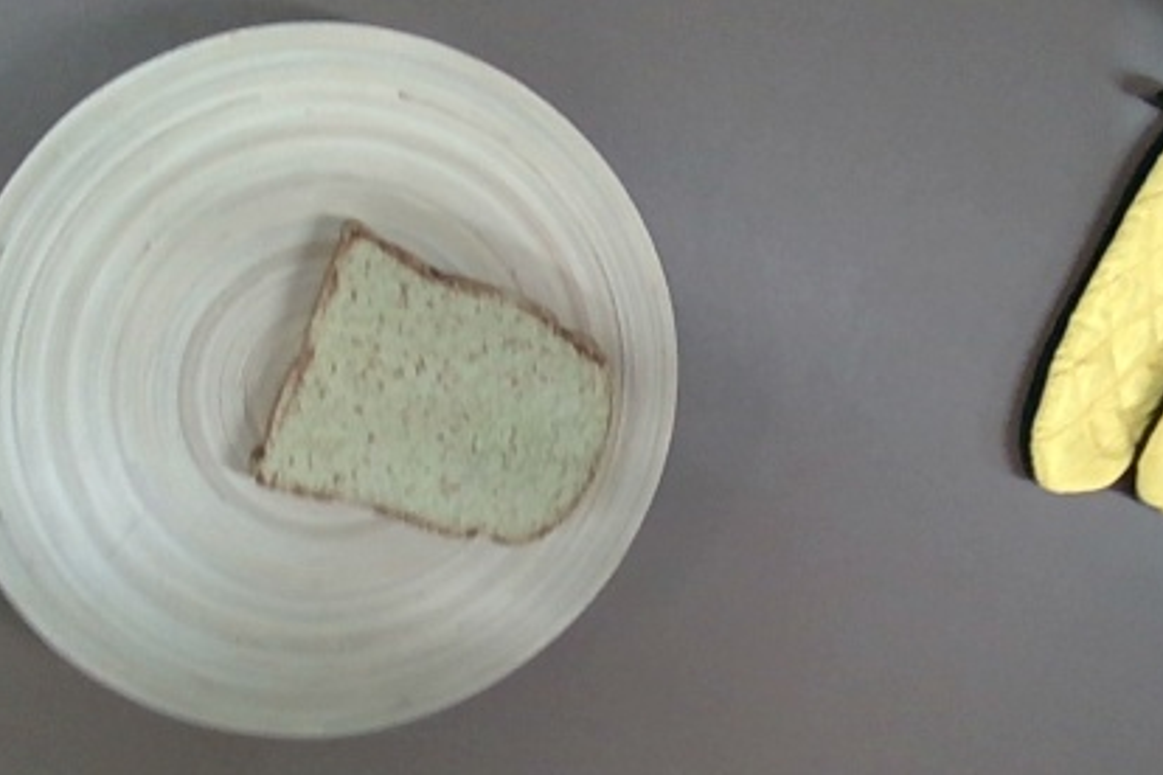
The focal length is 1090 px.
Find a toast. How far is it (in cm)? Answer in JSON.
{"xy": [439, 388], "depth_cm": 47.4}
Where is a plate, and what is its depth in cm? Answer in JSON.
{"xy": [102, 265], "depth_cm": 41.6}
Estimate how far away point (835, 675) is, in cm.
66.2
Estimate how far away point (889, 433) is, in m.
0.612
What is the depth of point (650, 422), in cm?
51.4
